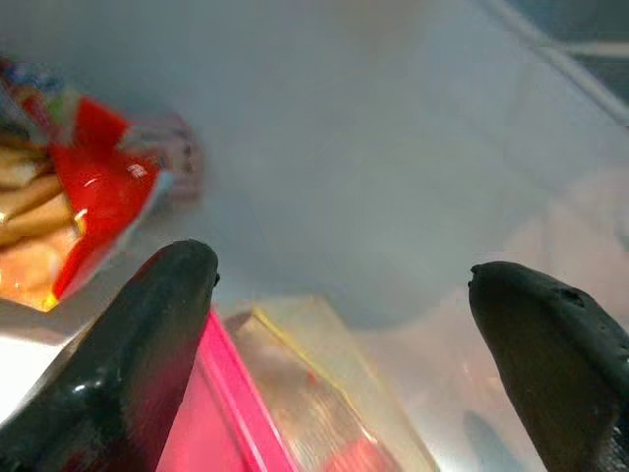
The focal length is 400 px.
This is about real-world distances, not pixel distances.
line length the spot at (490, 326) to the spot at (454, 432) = 18 cm.
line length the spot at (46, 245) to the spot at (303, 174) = 13 cm.
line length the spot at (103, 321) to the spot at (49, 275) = 8 cm.
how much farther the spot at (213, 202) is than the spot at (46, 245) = 10 cm.
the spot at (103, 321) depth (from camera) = 6 cm.
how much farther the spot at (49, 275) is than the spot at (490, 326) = 4 cm.
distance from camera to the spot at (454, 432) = 24 cm.
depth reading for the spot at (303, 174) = 22 cm.
